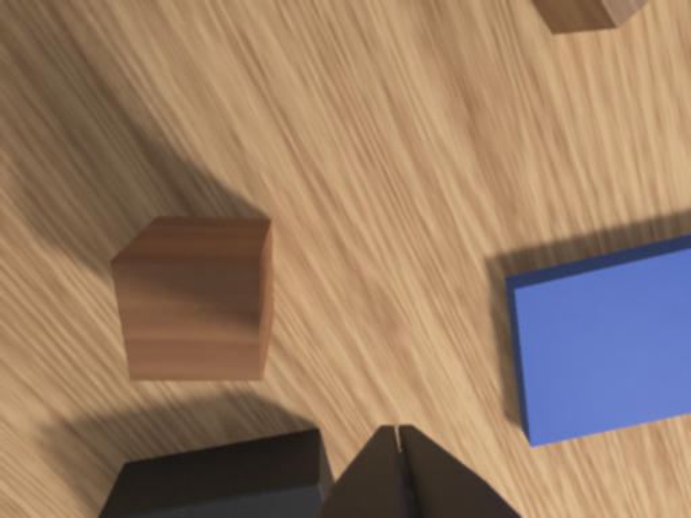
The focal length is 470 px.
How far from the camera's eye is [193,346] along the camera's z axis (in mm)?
120

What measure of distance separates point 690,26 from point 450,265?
0.093 meters

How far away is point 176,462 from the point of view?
175mm

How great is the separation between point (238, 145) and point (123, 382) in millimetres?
96

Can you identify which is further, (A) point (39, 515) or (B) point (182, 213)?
(A) point (39, 515)

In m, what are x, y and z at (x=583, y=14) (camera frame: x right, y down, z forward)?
(0.054, -0.056, 0.107)

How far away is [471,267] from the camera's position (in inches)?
6.07

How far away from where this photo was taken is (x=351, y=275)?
15.3 centimetres

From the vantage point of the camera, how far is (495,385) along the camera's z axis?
174mm

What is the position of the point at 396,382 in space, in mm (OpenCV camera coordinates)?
(19, 45, 171)

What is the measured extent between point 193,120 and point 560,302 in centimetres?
12.6

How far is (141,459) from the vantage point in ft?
0.591

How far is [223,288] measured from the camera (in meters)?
0.114

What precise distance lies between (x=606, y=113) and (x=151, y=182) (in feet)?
0.444

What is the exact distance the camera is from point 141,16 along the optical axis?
0.121 metres

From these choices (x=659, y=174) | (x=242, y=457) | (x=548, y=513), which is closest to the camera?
(x=659, y=174)

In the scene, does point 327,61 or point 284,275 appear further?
point 284,275

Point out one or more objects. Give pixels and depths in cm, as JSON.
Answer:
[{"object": "block", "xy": [197, 298], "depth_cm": 11.5}, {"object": "tile", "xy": [602, 341], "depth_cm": 15.8}]
